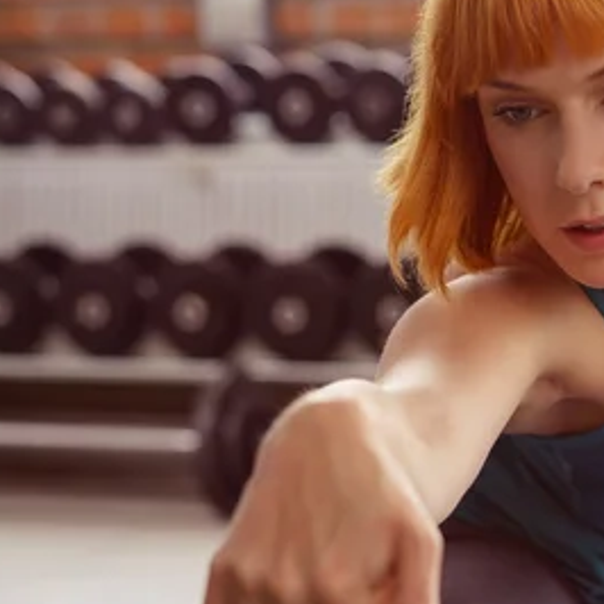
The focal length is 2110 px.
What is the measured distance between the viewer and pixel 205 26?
546cm

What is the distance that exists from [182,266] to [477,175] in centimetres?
350

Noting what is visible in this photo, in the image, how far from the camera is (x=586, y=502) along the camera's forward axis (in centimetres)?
168

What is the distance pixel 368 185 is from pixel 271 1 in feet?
1.88

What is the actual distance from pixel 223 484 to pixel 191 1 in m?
1.78

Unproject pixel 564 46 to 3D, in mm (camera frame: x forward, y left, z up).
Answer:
(1276, -158, 154)

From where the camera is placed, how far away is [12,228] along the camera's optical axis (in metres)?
5.66

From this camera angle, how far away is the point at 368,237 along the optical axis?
5.30m

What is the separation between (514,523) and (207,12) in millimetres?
3833

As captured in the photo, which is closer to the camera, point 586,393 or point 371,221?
point 586,393

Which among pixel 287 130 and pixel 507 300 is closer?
pixel 507 300

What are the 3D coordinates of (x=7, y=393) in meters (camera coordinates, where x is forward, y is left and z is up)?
(5.71, 0.79, -0.25)

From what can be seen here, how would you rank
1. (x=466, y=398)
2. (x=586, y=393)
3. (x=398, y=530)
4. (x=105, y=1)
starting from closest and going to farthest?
(x=398, y=530)
(x=466, y=398)
(x=586, y=393)
(x=105, y=1)

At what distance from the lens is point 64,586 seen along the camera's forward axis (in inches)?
127

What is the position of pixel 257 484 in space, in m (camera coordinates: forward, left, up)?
(1.02, 0.02, -0.09)

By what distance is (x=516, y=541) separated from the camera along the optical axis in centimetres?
175

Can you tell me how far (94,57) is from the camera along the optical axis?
5689 millimetres

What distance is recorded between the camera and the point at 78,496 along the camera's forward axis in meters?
4.91

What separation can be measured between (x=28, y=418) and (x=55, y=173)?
648 mm

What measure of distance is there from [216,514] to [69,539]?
1.81ft

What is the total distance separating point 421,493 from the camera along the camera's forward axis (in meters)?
1.11

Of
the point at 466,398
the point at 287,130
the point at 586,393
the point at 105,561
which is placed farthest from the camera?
the point at 287,130

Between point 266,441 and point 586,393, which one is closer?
point 266,441
